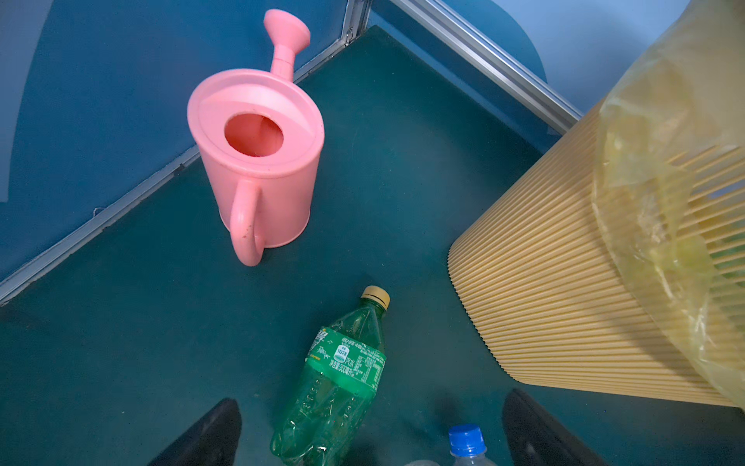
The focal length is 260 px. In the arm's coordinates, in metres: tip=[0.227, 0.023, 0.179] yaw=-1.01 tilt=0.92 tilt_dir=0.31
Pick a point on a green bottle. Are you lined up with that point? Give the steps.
Green bottle: at (338, 387)
Where the gripper would land if lowered straight down: (312, 391)
Offset right in the picture ≈ 0.021 m
Offset up in the picture ≈ 0.002 m
Picture right, in the arm's axes = (cos(yaw), sin(yaw)) = (cos(-1.01), sin(-1.01)) = (0.532, -0.847)
Picture up, in the arm's axes = (-sin(yaw), cos(yaw)) = (0.847, 0.532)
Move = offset right × picture right + offset up × picture up = 0.021 × (0.532, -0.847) + 0.002 × (0.847, 0.532) = (0.013, -0.017) m
New position = tip + move = (0.227, 0.023) + (0.013, -0.017) = (0.240, 0.006) m
Length of the move = √(0.013² + (-0.017)²) = 0.021 m
Lined up (within 0.02 m)? 0.021 ≥ 0.02, so no
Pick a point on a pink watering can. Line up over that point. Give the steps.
Pink watering can: at (259, 162)
Where the gripper would land if lowered straight down: (312, 391)
Offset right in the picture ≈ -0.058 m
Offset up in the picture ≈ 0.133 m
Picture right, in the arm's axes = (cos(yaw), sin(yaw)) = (cos(-1.01), sin(-1.01)) = (0.532, -0.847)
Picture up, in the arm's axes = (-sin(yaw), cos(yaw)) = (0.847, 0.532)
Move = offset right × picture right + offset up × picture up = -0.058 × (0.532, -0.847) + 0.133 × (0.847, 0.532) = (0.082, 0.120) m
New position = tip + move = (0.227, 0.023) + (0.082, 0.120) = (0.309, 0.143) m
Length of the move = √(0.082² + 0.120²) = 0.145 m
Already lined up (within 0.02 m)? 0.145 ≥ 0.02, so no
